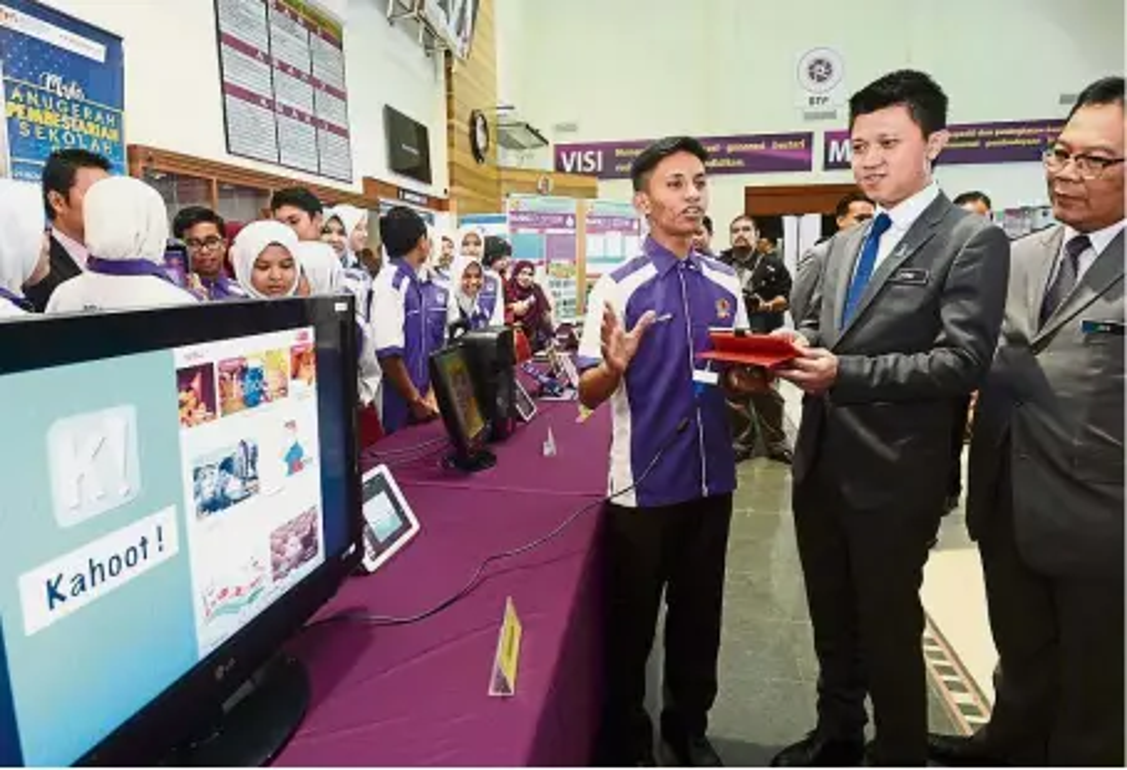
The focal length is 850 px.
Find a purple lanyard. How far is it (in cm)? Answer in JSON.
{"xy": [127, 267], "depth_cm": 213.6}
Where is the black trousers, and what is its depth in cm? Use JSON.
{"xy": [688, 617], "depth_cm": 215.8}
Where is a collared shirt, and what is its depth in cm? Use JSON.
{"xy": [669, 376], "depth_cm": 203.8}
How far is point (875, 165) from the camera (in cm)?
186.8
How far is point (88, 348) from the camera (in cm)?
102.6
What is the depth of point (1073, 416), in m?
1.673
